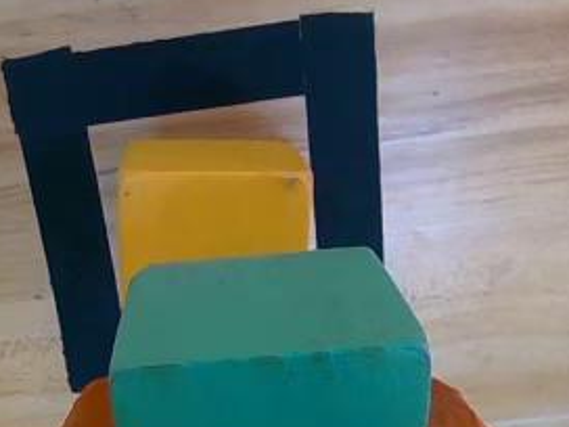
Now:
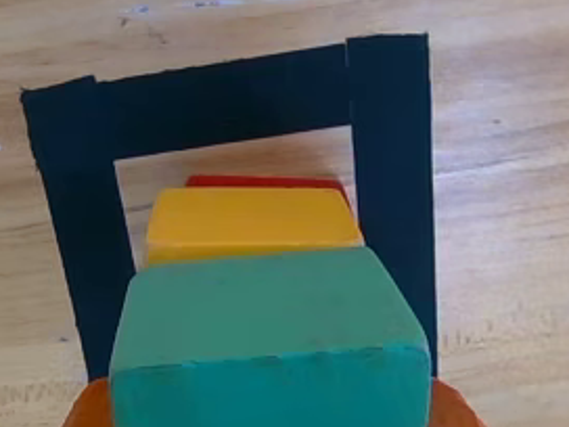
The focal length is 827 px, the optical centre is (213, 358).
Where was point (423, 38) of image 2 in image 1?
[369, 16]
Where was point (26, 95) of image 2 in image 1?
[6, 63]
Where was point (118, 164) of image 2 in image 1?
[91, 129]
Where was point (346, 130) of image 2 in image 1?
[300, 100]
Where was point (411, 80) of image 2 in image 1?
[358, 55]
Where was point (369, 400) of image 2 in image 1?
moved
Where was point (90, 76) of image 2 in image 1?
[67, 47]
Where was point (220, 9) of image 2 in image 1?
out of view
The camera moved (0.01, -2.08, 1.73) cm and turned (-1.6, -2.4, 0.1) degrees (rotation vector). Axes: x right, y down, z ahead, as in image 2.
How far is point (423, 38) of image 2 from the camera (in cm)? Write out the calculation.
Same point in image 1: (369, 16)
Lens distortion: small
With the camera's turn undone = (369, 16) rotated by (1.6, 2.4, -0.1) degrees = (407, -15)
Disparity in y = -15 - 38 = -53 px
Pixels from centre = -15 - 358 = -373 px
Depth = (focal length · move down - pixels from centre · move ahead) / disparity = (827 · (-2.08) - (-373) · 1.73) / (-53) = (-1720.16 - (-645.29)) / (-53) = -1074.87 / (-53) = 20.3 cm
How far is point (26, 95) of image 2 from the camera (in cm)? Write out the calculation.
Same point in image 1: (6, 63)
Lens distortion: small
With the camera's turn undone = (6, 63) rotated by (1.6, 2.4, -0.1) degrees = (40, 40)
Disparity in y = 40 - 95 = -55 px
Pixels from centre = 40 - 358 = -318 px
Depth = (focal length · move down - pixels from centre · move ahead) / disparity = (827 · (-2.08) - (-318) · 1.73) / (-55) = (-1720.16 - (-550.14)) / (-55) = -1170.02 / (-55) = 21.3 cm
